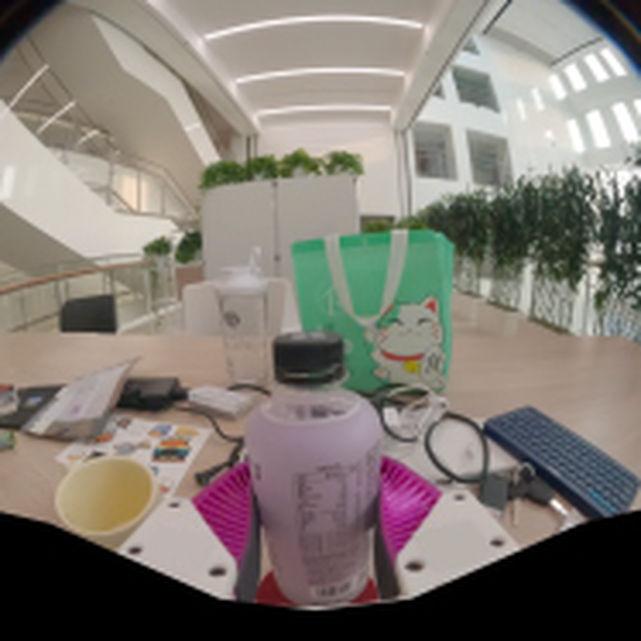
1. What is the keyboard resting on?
The wooden table.
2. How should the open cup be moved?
Keep it upright and steady.
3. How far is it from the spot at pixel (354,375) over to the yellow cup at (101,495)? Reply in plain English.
As the crow flies, the spot at pixel (354,375) to the yellow cup at (101,495) is 15.9 inches.
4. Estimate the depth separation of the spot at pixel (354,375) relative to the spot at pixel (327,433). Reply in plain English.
Taking the spot at pixel (327,433) as the reference, the spot at pixel (354,375) is farther away by 15.5 inches.
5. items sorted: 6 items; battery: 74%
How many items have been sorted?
6 items have been sorted.
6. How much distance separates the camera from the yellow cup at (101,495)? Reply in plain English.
From where the picture was taken, the yellow cup at (101,495) is about 6.4 inches away.
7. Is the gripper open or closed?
The gripper is closed around a bottle.
